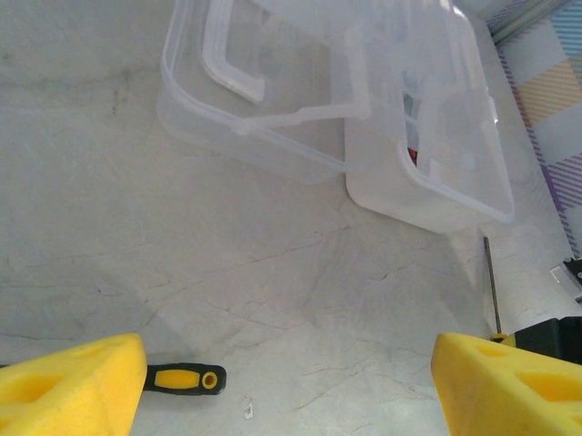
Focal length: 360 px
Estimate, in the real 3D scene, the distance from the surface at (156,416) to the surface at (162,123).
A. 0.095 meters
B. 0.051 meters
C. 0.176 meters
C.
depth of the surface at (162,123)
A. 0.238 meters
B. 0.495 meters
A.
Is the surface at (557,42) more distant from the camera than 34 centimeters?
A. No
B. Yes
B.
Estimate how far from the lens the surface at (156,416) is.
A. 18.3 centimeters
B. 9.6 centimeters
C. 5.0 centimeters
A.
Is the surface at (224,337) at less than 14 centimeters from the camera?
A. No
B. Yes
A.
